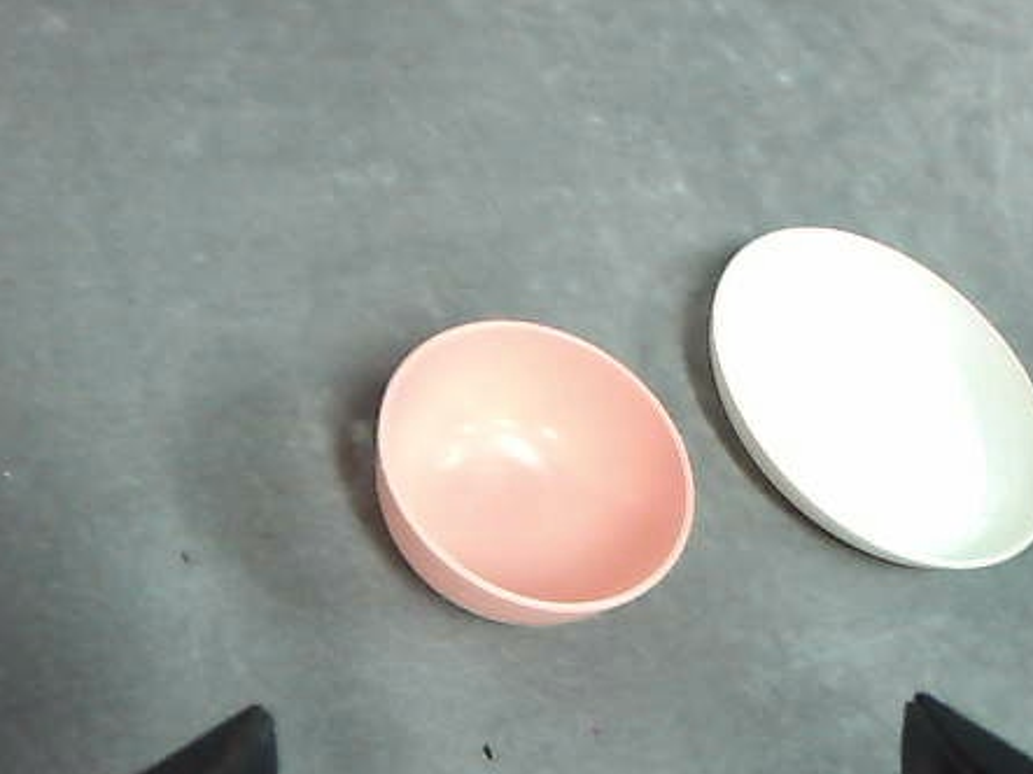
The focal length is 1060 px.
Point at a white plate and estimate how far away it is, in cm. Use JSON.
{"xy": [880, 399], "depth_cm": 55.3}
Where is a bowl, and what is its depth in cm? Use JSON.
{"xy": [537, 486], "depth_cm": 43.2}
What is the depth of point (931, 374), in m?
0.577
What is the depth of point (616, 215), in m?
0.546
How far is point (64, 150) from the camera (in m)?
0.426
